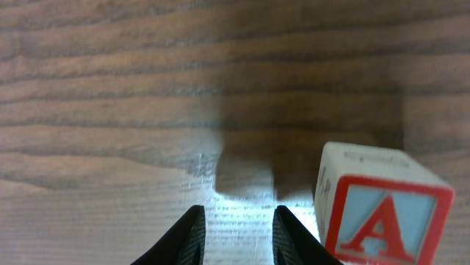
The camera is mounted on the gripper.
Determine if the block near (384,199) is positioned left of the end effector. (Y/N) N
